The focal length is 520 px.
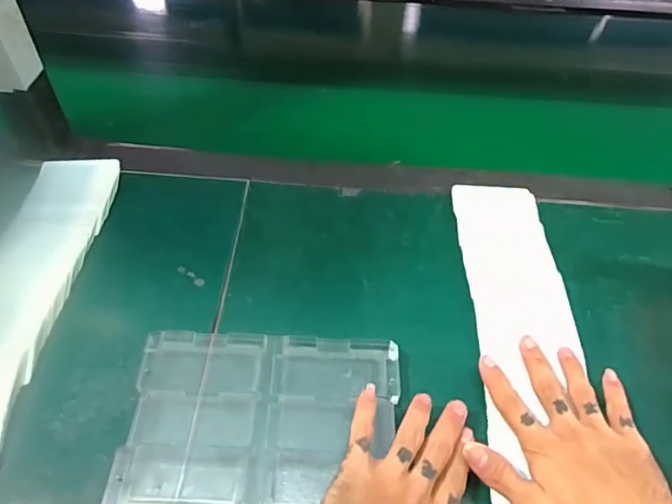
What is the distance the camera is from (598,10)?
33.27 inches

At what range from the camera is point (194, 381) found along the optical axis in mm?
417

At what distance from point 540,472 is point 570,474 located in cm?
1.8

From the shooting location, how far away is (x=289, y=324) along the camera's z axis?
45.4 centimetres

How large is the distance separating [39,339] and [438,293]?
34.4cm

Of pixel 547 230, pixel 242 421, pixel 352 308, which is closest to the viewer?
pixel 242 421

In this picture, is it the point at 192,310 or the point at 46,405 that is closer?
the point at 46,405

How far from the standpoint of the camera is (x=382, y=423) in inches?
15.40

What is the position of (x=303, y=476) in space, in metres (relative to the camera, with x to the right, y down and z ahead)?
(-0.023, 0.158, 0.382)

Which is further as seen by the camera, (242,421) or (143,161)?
(143,161)

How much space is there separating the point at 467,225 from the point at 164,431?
33.3 cm

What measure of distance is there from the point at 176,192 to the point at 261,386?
24.9 cm

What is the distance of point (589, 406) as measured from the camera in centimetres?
39.3

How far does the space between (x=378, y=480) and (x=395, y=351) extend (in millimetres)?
117

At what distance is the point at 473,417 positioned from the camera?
1.363ft

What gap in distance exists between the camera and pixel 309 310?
0.47 meters

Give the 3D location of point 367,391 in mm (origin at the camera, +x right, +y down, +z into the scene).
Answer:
(22, 99, 385)

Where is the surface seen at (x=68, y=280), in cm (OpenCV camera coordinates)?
(-23.8, 2.4, 46.4)

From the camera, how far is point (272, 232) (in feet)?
1.72

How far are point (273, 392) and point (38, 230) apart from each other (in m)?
0.26

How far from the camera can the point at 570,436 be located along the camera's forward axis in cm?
37.5

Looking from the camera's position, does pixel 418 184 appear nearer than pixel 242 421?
No

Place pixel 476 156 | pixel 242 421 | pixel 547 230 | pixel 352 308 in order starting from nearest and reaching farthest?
1. pixel 242 421
2. pixel 352 308
3. pixel 547 230
4. pixel 476 156
